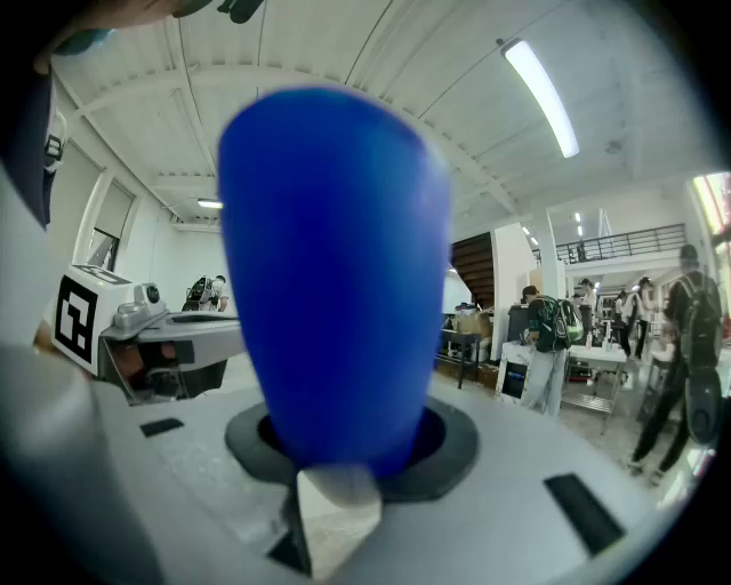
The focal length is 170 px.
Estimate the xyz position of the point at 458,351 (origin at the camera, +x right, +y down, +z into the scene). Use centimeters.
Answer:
(180.7, 108.9, 274.8)

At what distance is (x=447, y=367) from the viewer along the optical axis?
281.6 cm

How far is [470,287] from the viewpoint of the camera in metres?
4.048

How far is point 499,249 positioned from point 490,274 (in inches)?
44.67

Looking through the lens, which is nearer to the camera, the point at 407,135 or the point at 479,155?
the point at 407,135

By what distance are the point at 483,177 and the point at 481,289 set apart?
3149 millimetres

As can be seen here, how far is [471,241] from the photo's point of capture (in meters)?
3.077

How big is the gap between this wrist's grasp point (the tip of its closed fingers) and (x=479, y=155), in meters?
2.349

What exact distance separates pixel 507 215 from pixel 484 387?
8.500ft

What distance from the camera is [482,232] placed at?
253.8 cm

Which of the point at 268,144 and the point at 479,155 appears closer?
the point at 268,144

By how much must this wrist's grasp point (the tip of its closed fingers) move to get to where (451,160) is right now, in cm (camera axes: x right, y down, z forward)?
(92.9, -133.6, 122.7)

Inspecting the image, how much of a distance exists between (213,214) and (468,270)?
5.729 m

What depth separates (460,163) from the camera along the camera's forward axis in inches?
53.56

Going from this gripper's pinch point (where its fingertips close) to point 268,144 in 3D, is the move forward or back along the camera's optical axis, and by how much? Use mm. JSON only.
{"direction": "back", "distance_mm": 41}

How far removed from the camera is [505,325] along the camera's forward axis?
2349 mm

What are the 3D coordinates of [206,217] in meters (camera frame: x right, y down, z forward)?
(-3.163, -1.527, 2.735)

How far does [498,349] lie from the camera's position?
2234 millimetres

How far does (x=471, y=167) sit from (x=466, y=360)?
281.0 centimetres

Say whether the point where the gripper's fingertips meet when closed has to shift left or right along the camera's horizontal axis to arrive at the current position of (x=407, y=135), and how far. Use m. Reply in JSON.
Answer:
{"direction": "right", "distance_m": 0.032}

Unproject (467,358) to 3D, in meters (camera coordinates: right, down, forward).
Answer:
(1.916, 1.179, 2.602)

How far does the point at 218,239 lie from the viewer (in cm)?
299.8

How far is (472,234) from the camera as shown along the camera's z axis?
8.779 ft

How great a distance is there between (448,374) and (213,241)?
17.617 ft
